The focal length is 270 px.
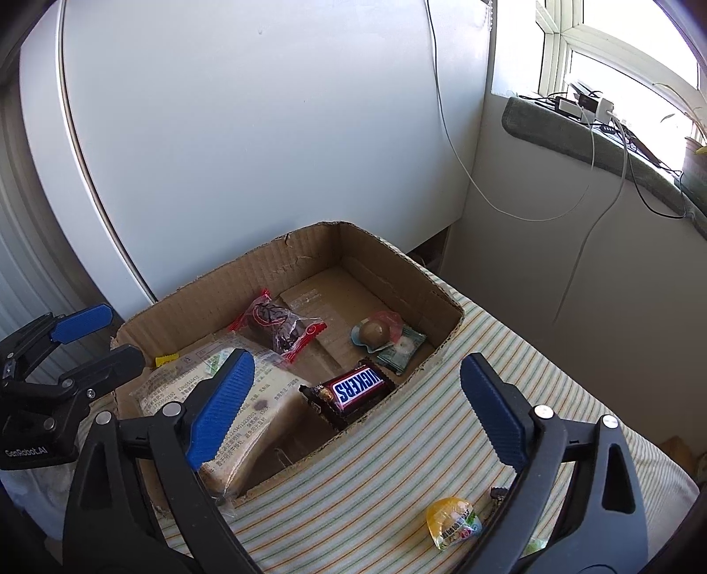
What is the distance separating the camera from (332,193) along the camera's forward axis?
322 mm

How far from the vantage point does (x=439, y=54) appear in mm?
285

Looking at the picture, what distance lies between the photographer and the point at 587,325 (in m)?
0.428

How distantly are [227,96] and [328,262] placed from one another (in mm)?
202

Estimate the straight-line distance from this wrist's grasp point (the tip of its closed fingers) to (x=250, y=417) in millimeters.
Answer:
77

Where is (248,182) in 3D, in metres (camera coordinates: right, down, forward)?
(-0.103, -0.093, 0.238)

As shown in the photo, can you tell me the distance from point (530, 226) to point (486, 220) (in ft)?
0.365

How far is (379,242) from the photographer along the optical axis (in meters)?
0.244

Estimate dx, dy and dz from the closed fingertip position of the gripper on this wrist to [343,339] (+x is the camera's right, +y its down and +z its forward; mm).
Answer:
(-12, 19, 109)

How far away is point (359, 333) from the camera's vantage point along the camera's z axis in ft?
0.764

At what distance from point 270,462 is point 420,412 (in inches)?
4.90

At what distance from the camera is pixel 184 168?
0.606 ft

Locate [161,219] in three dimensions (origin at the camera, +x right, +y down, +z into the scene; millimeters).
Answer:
(-171, -52, 191)

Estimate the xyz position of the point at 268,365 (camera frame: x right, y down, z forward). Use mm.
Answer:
(-60, 60, 174)

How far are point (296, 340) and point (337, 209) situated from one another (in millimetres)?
188

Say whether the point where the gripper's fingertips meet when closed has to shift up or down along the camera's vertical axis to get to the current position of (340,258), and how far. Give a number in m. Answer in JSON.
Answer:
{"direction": "up", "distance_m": 0.058}

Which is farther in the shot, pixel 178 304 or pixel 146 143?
pixel 178 304

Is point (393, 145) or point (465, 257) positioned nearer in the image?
point (393, 145)

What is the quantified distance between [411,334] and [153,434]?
21.4cm

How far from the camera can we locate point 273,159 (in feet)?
0.794

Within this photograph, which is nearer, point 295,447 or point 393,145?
point 295,447

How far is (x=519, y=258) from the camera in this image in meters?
0.528

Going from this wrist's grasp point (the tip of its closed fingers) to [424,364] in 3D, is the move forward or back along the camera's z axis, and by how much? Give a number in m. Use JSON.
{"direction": "forward", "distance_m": 0.029}

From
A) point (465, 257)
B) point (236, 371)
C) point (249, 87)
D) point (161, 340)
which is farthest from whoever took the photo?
point (465, 257)

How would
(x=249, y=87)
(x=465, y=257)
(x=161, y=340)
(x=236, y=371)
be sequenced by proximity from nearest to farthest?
(x=236, y=371) → (x=249, y=87) → (x=161, y=340) → (x=465, y=257)

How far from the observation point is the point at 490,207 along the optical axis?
0.539 metres

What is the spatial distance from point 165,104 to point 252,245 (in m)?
0.178
